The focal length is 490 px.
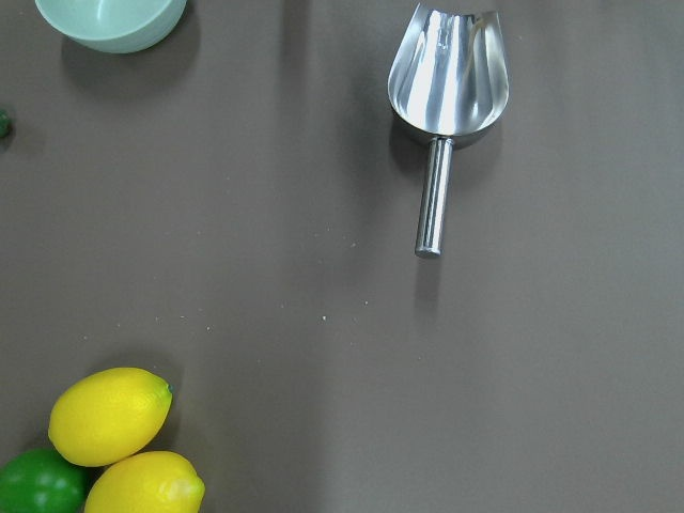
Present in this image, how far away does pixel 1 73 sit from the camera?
0.47 m

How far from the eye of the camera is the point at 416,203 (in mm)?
421

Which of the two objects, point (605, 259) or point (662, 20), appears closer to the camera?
point (605, 259)

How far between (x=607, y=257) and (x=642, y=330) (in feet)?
0.21

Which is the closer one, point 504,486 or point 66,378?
point 504,486

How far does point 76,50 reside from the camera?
0.47 metres

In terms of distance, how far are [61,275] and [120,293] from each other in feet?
0.19

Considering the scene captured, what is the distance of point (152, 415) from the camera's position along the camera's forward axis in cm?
36.4

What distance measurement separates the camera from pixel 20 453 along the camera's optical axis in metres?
0.41

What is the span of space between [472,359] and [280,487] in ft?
0.60

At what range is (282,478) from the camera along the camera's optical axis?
389 mm

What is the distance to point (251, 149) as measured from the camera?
440mm

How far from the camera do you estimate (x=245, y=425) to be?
0.40 meters

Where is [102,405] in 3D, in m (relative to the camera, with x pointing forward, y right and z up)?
(0.354, -0.173, -0.108)

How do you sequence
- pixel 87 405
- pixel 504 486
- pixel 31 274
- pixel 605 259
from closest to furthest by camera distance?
pixel 87 405 < pixel 504 486 < pixel 605 259 < pixel 31 274

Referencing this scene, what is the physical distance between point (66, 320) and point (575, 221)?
43.7 cm

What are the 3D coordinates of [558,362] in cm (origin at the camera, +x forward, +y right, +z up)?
(39.0, 17.0, -8.5)

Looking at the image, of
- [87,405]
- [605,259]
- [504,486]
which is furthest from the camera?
[605,259]

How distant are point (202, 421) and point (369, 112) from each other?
0.30 metres

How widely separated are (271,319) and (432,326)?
132mm

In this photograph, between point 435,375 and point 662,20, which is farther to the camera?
point 662,20

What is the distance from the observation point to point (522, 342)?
0.40 meters

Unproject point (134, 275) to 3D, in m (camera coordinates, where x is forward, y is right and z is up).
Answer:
(0.426, -0.180, -0.017)
